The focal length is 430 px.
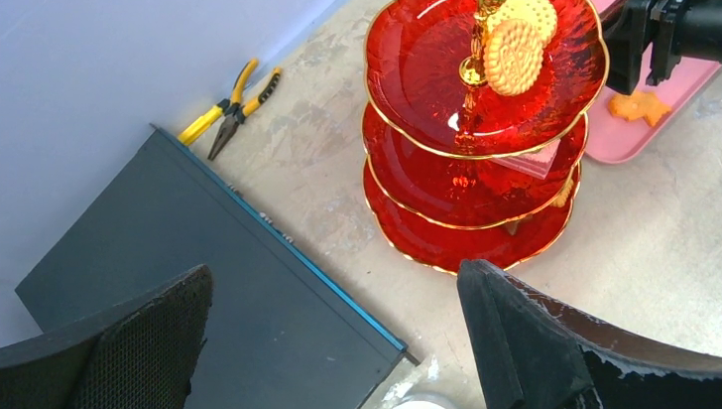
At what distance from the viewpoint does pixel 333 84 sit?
593 mm

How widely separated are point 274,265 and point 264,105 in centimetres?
24.6

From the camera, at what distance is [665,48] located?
34.1 cm

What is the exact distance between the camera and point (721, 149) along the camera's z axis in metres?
0.453

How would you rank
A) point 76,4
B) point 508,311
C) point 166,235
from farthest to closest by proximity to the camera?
1. point 166,235
2. point 76,4
3. point 508,311

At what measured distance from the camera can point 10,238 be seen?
0.565 meters

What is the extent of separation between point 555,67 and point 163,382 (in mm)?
288

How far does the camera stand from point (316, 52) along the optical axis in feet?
2.018

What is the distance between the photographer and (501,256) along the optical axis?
1.488 feet

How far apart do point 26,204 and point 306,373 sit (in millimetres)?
427

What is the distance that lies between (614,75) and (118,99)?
56.6 cm

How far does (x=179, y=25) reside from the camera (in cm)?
52.2

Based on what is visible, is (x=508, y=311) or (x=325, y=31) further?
(x=325, y=31)

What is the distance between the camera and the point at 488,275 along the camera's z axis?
0.408 feet

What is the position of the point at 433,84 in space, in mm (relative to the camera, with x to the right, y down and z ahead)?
(50, -82, 292)

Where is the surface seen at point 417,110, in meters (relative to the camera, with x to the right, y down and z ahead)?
(0.037, -0.062, 0.282)

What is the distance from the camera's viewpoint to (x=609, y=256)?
17.77 inches

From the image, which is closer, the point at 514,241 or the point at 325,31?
the point at 514,241

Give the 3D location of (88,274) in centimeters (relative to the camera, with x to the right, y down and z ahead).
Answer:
(-35.0, 9.0, 54.6)

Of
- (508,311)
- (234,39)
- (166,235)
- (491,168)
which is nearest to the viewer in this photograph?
(508,311)

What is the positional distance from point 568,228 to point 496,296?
0.406 meters

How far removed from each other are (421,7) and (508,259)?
272mm

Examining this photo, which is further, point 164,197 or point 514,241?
point 164,197
